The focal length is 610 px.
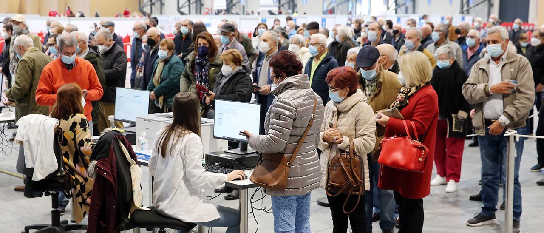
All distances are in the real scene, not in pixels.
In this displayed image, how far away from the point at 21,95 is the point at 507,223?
15.2 ft

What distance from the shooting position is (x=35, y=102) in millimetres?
6160

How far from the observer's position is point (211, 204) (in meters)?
3.73

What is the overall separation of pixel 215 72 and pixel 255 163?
2211 millimetres

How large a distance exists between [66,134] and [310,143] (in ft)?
6.08

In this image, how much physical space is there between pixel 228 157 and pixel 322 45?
2.73 m

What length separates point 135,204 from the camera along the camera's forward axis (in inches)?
146

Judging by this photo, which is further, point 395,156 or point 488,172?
point 488,172

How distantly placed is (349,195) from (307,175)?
49 centimetres

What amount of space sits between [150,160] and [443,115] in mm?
3393

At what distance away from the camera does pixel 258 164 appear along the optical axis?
3.69m

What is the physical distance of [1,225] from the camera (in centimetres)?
510

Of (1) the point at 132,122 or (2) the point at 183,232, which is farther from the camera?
(1) the point at 132,122

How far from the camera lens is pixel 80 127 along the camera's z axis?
4.38m

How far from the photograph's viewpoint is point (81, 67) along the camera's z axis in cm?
581

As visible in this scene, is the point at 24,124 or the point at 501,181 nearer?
the point at 24,124

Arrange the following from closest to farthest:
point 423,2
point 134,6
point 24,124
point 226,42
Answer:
point 24,124
point 226,42
point 423,2
point 134,6

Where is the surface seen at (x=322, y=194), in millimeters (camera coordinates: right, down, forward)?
(506, 779, 6121)

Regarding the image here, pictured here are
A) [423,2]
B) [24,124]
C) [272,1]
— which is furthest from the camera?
[423,2]

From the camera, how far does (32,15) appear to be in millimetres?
17438

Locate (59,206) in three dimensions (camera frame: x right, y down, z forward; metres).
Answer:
(-1.89, 0.80, 5.42)

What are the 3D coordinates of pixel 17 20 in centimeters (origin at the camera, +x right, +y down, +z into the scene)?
(-330, -124, 792)

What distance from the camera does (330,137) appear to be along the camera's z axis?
3.96 m
